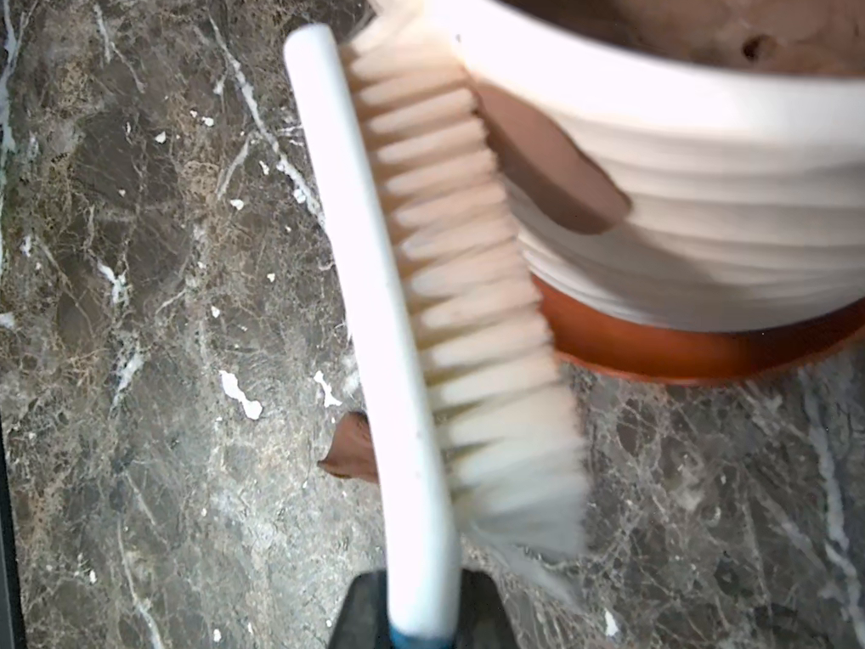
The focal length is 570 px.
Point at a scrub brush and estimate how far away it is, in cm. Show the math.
Pixel: (471, 411)
Edges: (364, 392), (556, 363)
Size in the image = √((556 - 364)² + (392 - 363)²) = 194 px
Physical size ≈ 3.0 cm
Depth = focal length · physical size / size in the image = 570 · 3.0 / 194 = 8.8 cm
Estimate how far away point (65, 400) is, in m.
0.302
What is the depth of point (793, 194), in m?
0.084
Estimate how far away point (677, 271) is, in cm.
12.5
